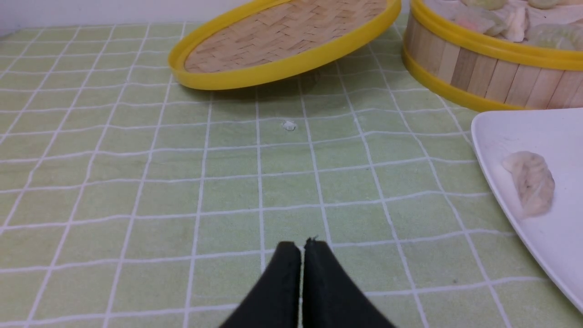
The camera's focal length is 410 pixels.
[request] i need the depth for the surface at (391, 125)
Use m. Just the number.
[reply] 0.390
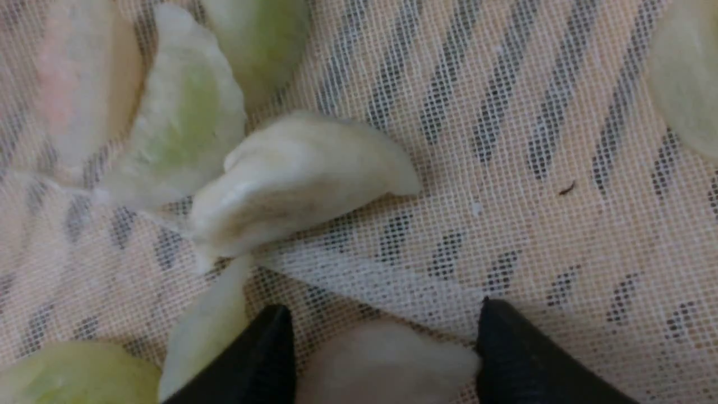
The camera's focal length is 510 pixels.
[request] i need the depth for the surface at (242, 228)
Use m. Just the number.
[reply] 0.106
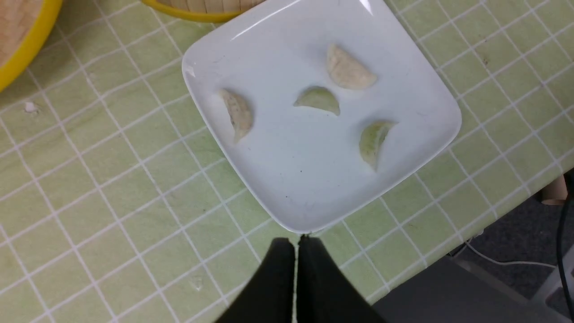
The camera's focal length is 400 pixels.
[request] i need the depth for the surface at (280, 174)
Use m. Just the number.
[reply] 0.416
